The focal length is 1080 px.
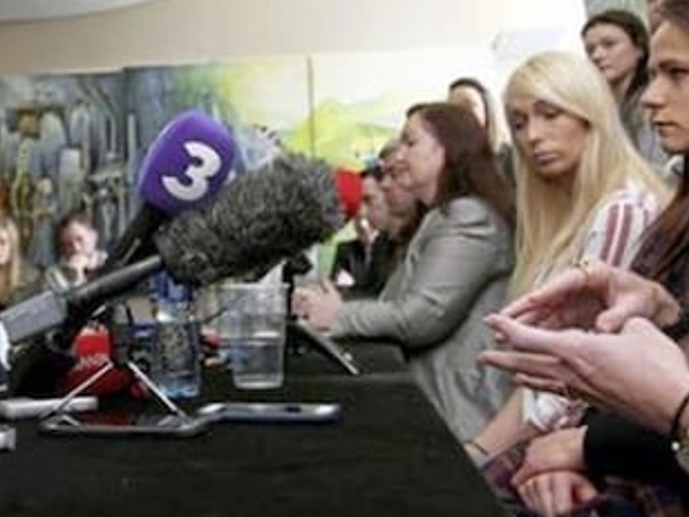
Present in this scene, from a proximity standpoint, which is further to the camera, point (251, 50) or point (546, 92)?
point (251, 50)

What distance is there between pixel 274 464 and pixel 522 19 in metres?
4.69

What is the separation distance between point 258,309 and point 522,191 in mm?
791

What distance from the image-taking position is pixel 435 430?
1.00 m

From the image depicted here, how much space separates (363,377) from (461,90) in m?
2.32

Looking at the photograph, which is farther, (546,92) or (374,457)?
(546,92)

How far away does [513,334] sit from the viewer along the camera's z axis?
0.91m

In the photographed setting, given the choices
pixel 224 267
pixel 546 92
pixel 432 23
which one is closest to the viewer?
pixel 224 267

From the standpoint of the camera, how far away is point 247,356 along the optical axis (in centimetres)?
135

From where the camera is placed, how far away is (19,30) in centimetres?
547

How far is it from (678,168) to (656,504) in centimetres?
55

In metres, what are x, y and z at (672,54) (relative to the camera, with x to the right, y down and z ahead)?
(0.41, -0.26, 1.45)

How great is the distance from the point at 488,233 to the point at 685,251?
84 centimetres

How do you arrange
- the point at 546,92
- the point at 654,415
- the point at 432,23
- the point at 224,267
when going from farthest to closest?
the point at 432,23 > the point at 546,92 > the point at 224,267 > the point at 654,415

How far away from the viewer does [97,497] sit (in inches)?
28.3

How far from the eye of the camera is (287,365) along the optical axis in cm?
167

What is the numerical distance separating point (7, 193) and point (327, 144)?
1.65m

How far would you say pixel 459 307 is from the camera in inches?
85.2

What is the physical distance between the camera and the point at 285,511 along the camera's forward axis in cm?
69

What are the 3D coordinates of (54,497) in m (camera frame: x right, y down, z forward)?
(-0.20, 0.16, 0.72)

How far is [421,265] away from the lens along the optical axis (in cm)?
221

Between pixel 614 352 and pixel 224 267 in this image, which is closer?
pixel 614 352

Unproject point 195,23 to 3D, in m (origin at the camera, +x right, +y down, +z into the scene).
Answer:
(-0.76, -1.19, 5.40)
